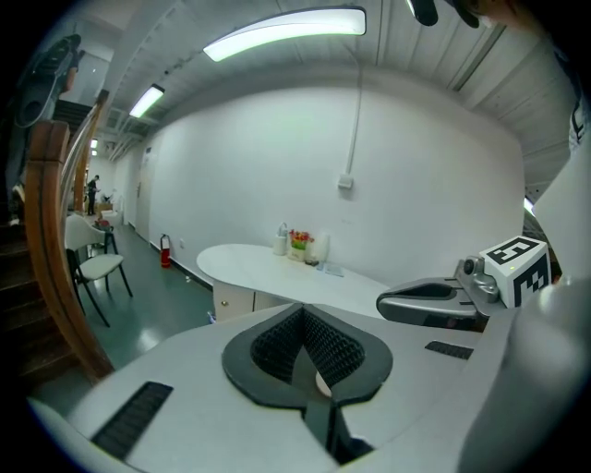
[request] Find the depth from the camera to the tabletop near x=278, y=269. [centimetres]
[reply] That's 72.0 cm.
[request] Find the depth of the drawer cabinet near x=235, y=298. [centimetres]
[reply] That's 61.2 cm.
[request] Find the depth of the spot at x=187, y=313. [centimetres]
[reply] That's 100.9 cm.
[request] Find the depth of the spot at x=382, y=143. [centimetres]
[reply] That's 79.5 cm.
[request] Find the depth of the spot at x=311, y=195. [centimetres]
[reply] That's 97.1 cm.
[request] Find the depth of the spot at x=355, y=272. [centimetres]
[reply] That's 92.2 cm.
